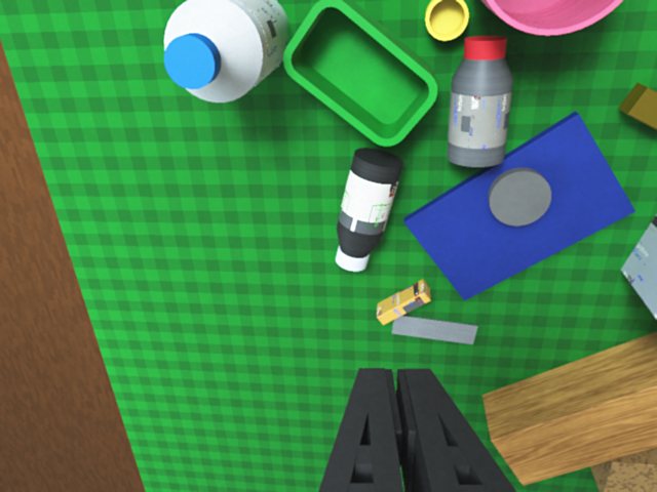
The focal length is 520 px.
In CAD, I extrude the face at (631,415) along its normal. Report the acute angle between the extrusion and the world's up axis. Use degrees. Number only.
0

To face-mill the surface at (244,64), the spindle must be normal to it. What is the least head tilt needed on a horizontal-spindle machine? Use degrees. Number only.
35

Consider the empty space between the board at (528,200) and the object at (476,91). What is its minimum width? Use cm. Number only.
0.9

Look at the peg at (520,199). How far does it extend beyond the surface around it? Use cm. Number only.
0.9

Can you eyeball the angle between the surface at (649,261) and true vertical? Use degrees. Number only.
0

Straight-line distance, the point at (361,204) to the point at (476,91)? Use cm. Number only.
12.7

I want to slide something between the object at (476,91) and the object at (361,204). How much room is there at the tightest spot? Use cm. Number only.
3.6

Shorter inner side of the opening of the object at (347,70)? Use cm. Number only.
5.3

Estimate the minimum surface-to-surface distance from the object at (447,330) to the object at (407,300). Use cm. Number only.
0.8

